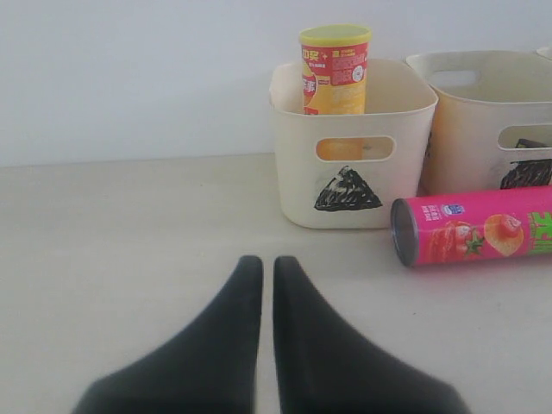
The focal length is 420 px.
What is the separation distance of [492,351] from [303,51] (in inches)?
12.13

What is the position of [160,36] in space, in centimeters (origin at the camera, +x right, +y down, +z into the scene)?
(-15.9, -21.2, 59.8)

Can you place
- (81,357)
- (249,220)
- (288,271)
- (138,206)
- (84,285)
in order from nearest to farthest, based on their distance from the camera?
(288,271) → (81,357) → (84,285) → (249,220) → (138,206)

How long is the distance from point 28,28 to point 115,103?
14.4 cm

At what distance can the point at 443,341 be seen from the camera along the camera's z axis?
347mm

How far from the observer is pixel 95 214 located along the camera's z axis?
0.55 m

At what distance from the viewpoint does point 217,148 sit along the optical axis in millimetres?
692

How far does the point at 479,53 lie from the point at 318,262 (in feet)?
1.35

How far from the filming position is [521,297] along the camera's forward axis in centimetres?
38.7

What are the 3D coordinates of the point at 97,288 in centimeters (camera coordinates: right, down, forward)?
(-17.4, 9.9, 42.2)

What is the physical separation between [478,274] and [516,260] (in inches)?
1.94

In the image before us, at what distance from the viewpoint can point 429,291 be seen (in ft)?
1.30

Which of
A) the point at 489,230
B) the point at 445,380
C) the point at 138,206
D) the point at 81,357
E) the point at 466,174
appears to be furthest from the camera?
the point at 138,206

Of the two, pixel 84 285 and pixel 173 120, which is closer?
pixel 84 285

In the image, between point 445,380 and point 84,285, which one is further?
point 84,285

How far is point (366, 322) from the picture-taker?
368 mm

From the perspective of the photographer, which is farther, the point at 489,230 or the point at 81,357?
the point at 489,230

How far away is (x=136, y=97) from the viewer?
640 millimetres

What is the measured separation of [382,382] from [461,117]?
43.9 centimetres

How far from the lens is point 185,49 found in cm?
60.9

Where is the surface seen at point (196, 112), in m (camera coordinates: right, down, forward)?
(-0.121, -0.117, 0.658)

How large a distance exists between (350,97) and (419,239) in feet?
0.50

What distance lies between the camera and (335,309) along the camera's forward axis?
1.255 ft
